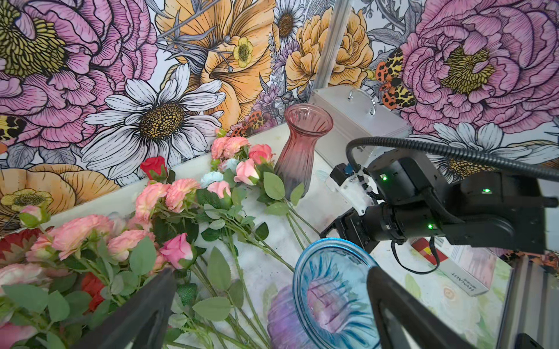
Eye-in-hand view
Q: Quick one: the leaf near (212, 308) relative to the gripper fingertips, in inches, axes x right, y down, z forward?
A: (-3.7, 5.9, 8.1)
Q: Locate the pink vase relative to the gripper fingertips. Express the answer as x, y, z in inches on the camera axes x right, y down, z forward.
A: (2.9, -5.6, 12.0)
